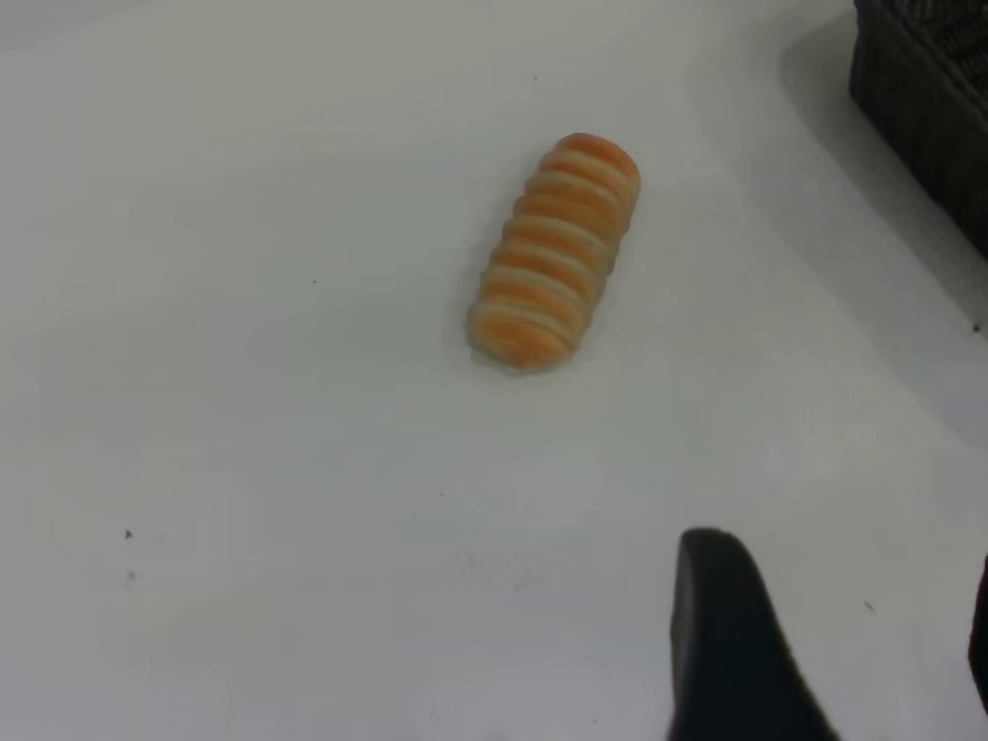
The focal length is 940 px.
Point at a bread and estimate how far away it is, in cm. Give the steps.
Pixel: (554, 255)
Endpoints: (509, 366), (601, 138)
Size in pixels = √((601 − 509)² + (366 − 138)²) = 246 px
Actual size ≈ 14.1 cm
Depth = focal length × actual size ÷ size in pixels = 940 × 14.1 ÷ 246 = 53.9 cm
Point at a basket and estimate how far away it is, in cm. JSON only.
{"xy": [927, 93], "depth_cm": 53.1}
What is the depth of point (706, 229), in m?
0.565
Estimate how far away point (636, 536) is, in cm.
48.6
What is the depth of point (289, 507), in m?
0.478
